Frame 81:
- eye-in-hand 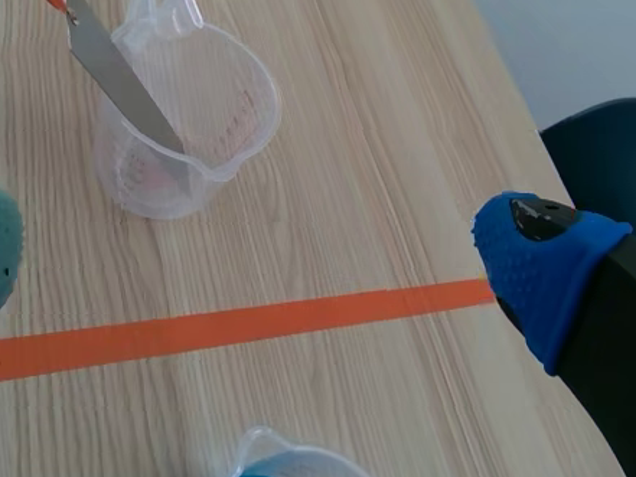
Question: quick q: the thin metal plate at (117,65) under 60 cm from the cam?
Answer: Yes.

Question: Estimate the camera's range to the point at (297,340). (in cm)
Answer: Approximately 34.9 cm.

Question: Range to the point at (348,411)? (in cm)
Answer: Approximately 34.6 cm.

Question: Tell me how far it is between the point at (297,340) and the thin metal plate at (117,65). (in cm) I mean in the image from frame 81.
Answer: Approximately 18.8 cm.

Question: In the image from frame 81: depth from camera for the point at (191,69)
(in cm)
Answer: Approximately 32.3 cm.

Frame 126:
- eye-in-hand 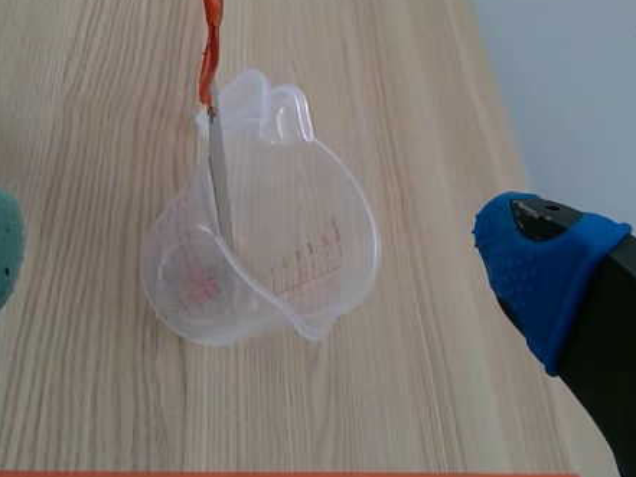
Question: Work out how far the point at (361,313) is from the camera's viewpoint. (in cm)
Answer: Approximately 37.2 cm.

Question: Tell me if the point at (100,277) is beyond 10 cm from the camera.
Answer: Yes.

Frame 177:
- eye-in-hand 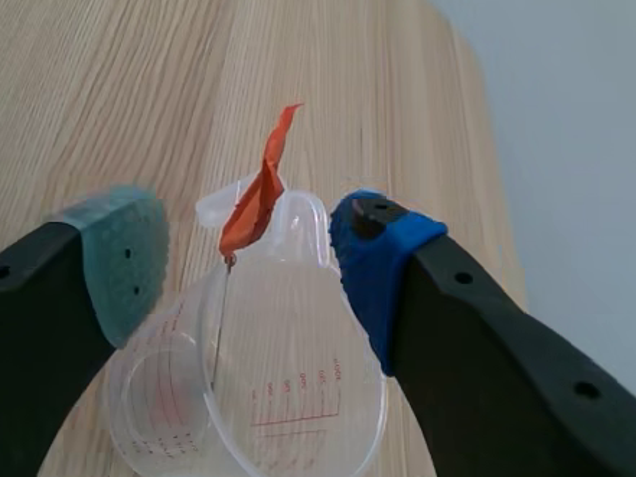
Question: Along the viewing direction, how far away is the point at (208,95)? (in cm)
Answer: Approximately 35.2 cm.

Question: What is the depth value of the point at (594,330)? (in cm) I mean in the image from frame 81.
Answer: Approximately 8.8 cm.

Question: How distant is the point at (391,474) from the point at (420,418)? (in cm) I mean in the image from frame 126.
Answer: Approximately 4.6 cm.

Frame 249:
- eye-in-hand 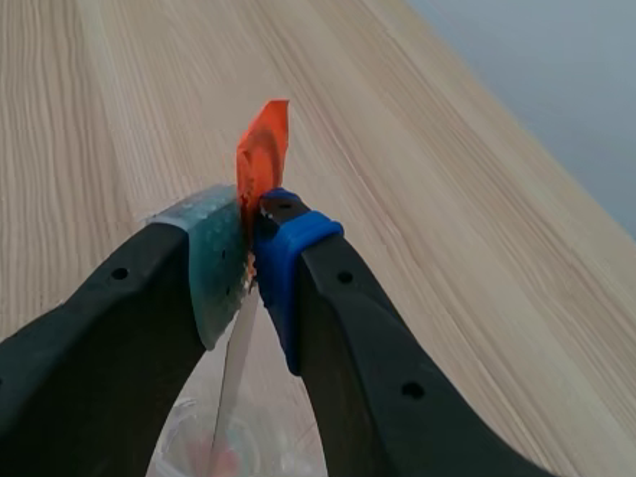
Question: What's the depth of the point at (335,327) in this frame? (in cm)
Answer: Approximately 8.0 cm.

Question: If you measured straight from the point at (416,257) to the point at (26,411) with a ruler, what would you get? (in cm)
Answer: Approximately 35.5 cm.

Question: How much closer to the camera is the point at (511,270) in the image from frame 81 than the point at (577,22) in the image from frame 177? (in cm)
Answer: 77.3 cm.

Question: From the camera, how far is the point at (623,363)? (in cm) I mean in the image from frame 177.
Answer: Approximately 99.0 cm.

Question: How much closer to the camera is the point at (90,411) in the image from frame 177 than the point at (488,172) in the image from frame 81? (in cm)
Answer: 26.9 cm.

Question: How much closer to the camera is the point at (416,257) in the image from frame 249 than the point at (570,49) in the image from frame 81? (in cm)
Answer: 60.4 cm.

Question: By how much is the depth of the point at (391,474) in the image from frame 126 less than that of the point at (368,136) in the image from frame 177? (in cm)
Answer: 14.8 cm.

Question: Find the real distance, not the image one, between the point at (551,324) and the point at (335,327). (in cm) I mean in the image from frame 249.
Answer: Approximately 35.6 cm.

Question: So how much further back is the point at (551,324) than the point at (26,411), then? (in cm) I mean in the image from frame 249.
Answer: Approximately 33.4 cm.

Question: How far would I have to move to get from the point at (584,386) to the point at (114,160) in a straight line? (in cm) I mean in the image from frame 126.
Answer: Approximately 26.5 cm.

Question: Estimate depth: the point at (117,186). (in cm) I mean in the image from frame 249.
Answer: Approximately 36.4 cm.

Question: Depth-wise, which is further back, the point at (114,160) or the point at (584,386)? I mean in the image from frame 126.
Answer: The point at (114,160).

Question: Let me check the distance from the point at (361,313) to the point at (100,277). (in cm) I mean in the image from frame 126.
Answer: Approximately 17.0 cm.

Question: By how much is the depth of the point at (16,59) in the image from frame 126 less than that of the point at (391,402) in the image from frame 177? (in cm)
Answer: 9.6 cm.

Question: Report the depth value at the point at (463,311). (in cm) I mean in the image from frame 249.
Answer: Approximately 38.0 cm.

